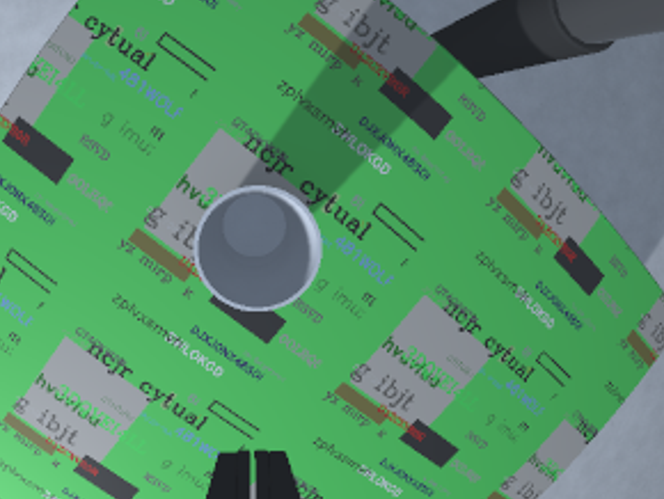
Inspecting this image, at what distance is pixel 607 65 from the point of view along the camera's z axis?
118.2 cm

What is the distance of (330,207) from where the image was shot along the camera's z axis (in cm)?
48.7

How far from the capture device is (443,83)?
48.2cm

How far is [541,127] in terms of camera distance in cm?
118.2

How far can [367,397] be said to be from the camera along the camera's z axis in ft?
1.734

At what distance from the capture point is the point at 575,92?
1181 mm
